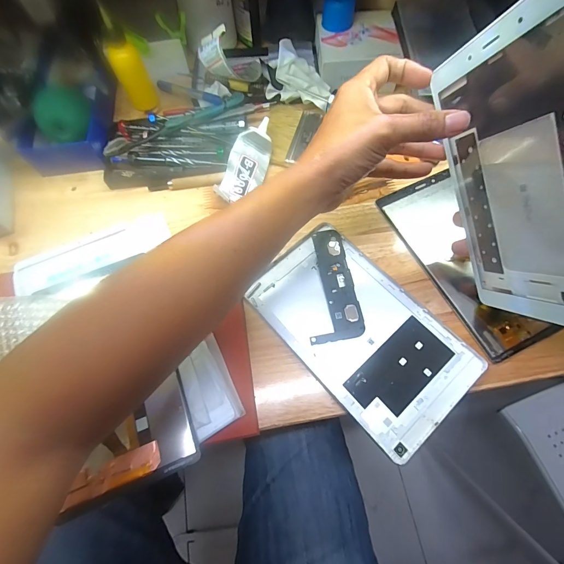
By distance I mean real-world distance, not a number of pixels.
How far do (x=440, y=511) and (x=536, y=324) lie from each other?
2.515ft

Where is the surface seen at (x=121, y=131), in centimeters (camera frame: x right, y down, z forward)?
(-19.9, -18.6, 38.3)

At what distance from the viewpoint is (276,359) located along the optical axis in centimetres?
29.3

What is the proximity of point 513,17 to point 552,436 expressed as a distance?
1.961 ft

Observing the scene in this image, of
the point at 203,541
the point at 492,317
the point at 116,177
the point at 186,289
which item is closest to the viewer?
the point at 186,289

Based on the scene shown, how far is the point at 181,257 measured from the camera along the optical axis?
189 mm

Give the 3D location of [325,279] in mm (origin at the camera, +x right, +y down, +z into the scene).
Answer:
(45, -3, 317)

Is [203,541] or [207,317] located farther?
[203,541]

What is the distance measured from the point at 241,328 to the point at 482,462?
0.864 meters

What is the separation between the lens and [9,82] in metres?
0.363

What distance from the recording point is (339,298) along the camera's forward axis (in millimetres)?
308

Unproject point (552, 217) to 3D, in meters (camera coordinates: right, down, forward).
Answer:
(0.179, -0.043, 0.205)

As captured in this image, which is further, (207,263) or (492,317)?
(492,317)

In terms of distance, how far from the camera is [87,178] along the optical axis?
0.379m

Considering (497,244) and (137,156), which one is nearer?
(497,244)

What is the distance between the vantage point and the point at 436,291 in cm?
31.2

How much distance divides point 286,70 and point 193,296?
358 mm

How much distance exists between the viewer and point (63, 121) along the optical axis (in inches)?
13.27

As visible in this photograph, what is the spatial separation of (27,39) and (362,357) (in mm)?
550

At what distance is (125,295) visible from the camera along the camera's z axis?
16.7cm

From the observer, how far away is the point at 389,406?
27.2 centimetres

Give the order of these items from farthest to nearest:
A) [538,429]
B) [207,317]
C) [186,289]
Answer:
[538,429]
[207,317]
[186,289]

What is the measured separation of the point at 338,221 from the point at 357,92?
0.135 m
